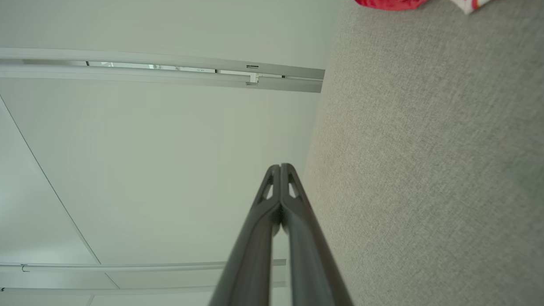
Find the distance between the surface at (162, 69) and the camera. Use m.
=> approx. 0.638 metres
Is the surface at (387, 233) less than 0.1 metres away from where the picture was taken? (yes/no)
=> no
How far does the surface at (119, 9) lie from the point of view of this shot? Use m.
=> approx. 0.552 metres
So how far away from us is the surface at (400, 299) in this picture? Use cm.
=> approx. 17.6 centimetres
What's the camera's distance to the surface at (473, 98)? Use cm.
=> approx. 12.4 centimetres
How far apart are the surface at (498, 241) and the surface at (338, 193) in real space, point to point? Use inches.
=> approx. 7.1 inches
